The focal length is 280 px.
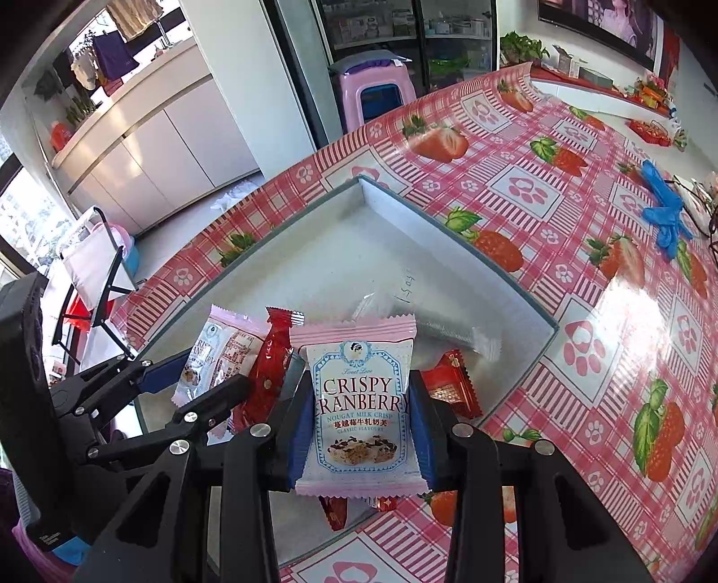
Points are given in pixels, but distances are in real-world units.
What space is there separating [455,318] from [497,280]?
4.2 cm

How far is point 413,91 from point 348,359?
1.216 m

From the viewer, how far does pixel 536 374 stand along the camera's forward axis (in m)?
0.166

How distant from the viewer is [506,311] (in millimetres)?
182

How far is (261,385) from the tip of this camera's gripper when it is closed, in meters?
0.070

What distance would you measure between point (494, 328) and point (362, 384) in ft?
0.407

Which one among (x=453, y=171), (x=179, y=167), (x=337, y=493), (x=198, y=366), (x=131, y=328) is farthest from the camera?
(x=179, y=167)

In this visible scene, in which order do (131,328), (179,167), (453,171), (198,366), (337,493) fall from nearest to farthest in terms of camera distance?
(337,493)
(198,366)
(131,328)
(453,171)
(179,167)

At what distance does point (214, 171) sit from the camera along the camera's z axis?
3.693 ft

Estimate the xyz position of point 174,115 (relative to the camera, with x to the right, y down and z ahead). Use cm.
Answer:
(-82.4, -84.0, 78.2)

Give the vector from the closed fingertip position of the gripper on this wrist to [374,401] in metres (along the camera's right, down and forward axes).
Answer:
(0.004, 0.001, -0.025)

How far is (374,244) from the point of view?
0.776ft

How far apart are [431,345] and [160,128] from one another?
1.411 metres

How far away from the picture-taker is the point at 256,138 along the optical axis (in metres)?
0.944

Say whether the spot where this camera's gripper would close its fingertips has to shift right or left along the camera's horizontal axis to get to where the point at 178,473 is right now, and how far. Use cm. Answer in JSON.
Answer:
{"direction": "left", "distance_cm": 5.0}

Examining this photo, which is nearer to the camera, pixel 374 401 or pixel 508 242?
pixel 374 401

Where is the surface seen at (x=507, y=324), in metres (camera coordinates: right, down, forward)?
(0.106, 0.013, 0.182)

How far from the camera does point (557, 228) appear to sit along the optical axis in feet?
0.703

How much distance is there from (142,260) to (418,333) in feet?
5.321

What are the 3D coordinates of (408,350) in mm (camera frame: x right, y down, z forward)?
(20, 19, 116)

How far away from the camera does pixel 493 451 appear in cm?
6.4

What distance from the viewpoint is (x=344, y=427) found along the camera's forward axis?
10.0 centimetres

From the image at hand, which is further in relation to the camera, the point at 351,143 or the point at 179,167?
the point at 179,167

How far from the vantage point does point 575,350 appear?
165 millimetres

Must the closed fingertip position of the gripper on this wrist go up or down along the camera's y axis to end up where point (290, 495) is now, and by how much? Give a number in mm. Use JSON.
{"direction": "down", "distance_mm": 96}

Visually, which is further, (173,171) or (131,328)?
(173,171)

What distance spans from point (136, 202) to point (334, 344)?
1647mm
